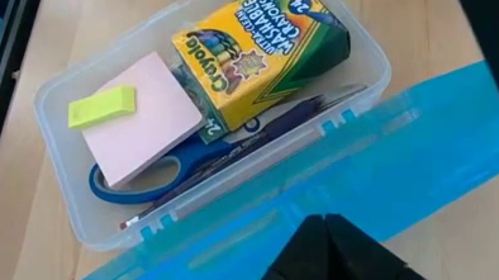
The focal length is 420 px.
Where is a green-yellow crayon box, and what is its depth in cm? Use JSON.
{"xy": [258, 43], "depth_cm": 25.8}
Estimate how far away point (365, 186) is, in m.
0.119
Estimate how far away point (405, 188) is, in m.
0.119
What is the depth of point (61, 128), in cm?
31.1
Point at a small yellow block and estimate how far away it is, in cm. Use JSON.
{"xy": [101, 105], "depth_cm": 27.3}
